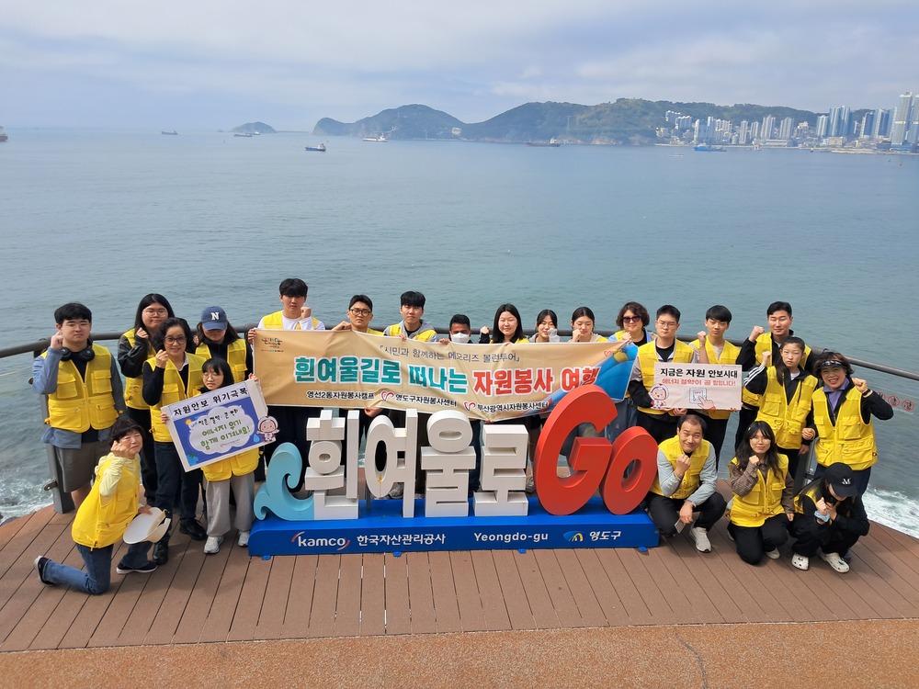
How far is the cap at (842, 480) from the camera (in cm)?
495.0
